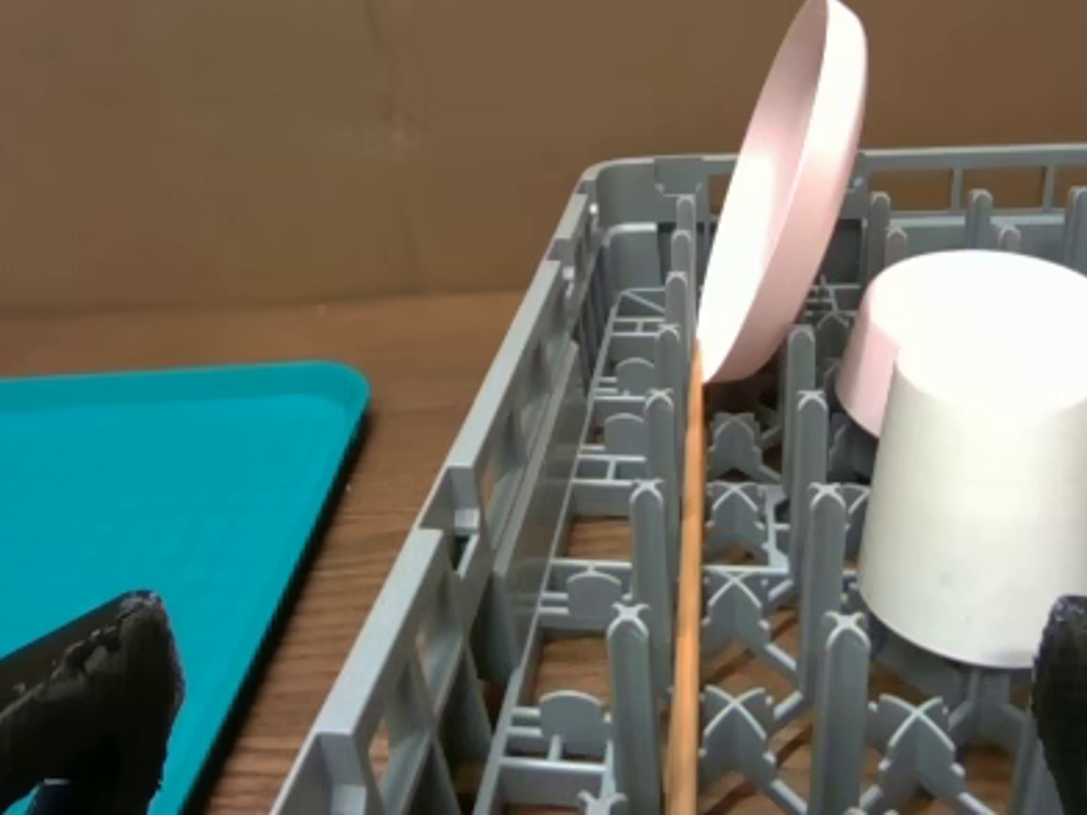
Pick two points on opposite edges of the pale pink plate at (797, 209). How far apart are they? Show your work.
True size ≈ 15.8 cm
Opposite edges: (723, 379), (847, 8)
Size in the image = √((847 − 723)² + (379 − 8)²) = 391 px
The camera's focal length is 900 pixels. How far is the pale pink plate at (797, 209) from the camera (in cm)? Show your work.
Distance = focal length × true size / size in the image = 900 × 15.8 / 391 = 36.4 cm
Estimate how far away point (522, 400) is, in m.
0.352
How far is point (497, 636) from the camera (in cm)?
28.5
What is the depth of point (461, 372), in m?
0.535
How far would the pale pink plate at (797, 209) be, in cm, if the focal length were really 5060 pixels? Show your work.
Distance = focal length × true size / size in the image = 5060 × 15.8 / 391 = 204.5 cm
